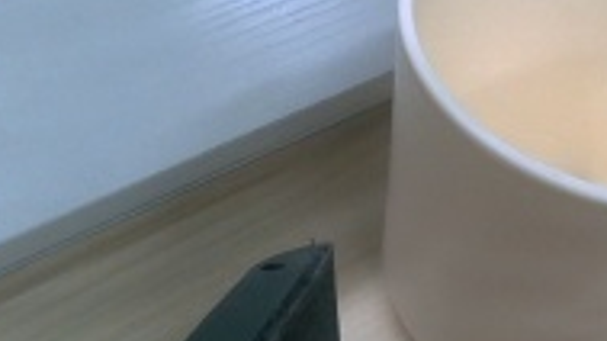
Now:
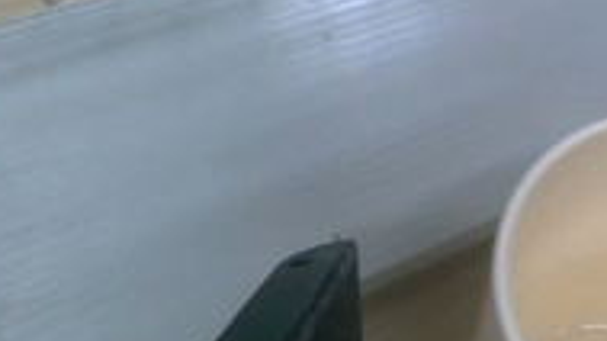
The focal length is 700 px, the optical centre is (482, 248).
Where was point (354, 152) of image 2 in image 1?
[262, 6]
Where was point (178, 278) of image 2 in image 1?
[76, 125]
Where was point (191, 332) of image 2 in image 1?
[92, 176]
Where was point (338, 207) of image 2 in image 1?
[247, 56]
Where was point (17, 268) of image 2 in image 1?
out of view
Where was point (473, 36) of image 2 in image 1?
out of view
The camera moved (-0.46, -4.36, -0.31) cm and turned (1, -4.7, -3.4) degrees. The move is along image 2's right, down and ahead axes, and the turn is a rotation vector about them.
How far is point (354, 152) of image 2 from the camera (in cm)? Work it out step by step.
Match in image 1: (262, 6)
Lens distortion: small
With the camera's turn undone = (262, 6) rotated by (-1, 4.7, 3.4) degrees = (339, 14)
Parallax in y = 14 − 152 = -138 px
Pixels from centre = 14 − 248 = -234 px
Depth = (focal length × move down − pixels from centre × move ahead) / parallax = (700 × (-4.36) − (-234) × (-0.31)) / (-138) = (-3052 − 72.54) / (-138) = -3124.54 / (-138) = 22.6 cm
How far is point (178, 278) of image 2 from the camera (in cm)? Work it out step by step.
Match in image 1: (76, 125)
Lens distortion: small
With the camera's turn undone = (76, 125) rotated by (-1, 4.7, 3.4) degrees = (158, 121)
Parallax in y = 121 − 278 = -157 px
Pixels from centre = 121 − 248 = -127 px
Depth = (focal length × move down − pixels from centre × move ahead) / parallax = (700 × (-4.36) − (-127) × (-0.31)) / (-157) = (-3052 − 39.37) / (-157) = -3091.37 / (-157) = 19.7 cm
